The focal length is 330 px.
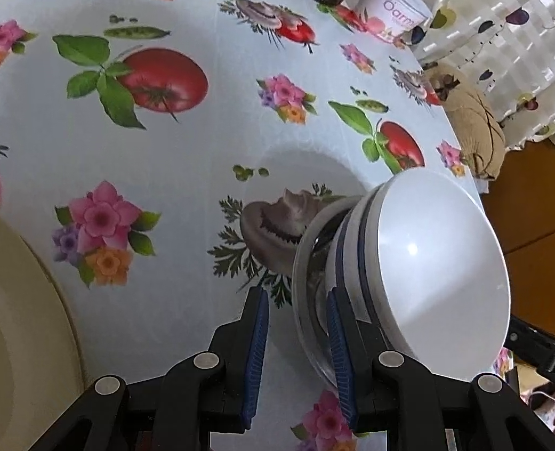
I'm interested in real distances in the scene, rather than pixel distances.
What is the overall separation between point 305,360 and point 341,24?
41.6 cm

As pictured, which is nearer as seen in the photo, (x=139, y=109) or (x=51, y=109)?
(x=51, y=109)

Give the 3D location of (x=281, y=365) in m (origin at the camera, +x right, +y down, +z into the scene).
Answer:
(0.002, 0.079, 0.174)

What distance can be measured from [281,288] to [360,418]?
0.424 feet

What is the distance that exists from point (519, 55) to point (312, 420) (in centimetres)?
95.7

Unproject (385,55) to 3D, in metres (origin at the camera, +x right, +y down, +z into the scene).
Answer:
(0.154, -0.245, 0.411)

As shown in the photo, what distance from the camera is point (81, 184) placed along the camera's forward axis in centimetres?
15.5

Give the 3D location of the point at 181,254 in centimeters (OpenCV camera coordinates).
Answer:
(-5.2, 1.5, 17.1)

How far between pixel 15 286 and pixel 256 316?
9.8 cm

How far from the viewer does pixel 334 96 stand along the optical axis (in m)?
0.29

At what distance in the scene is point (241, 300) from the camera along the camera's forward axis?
17.8cm

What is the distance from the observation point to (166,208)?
0.18m

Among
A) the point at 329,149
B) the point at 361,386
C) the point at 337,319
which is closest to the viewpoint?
the point at 361,386

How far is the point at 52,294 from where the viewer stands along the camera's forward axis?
105 mm

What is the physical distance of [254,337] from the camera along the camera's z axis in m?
0.09

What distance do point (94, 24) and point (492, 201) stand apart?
1.12m

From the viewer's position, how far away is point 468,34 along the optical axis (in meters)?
0.52

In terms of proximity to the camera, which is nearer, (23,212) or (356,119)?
(23,212)

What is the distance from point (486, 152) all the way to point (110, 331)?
735 millimetres

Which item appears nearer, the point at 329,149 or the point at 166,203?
the point at 166,203

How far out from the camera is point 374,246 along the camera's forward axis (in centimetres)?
12.3

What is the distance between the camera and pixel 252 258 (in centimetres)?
19.1

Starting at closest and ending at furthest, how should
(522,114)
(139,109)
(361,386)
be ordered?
(361,386), (139,109), (522,114)
